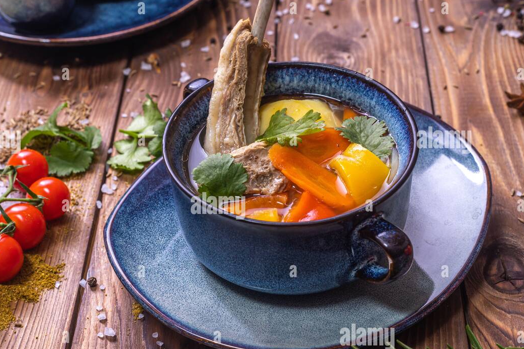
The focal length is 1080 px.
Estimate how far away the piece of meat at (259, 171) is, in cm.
57.5
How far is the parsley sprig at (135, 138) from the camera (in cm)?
69.8
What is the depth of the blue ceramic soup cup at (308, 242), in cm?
54.9
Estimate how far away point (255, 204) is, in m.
0.575
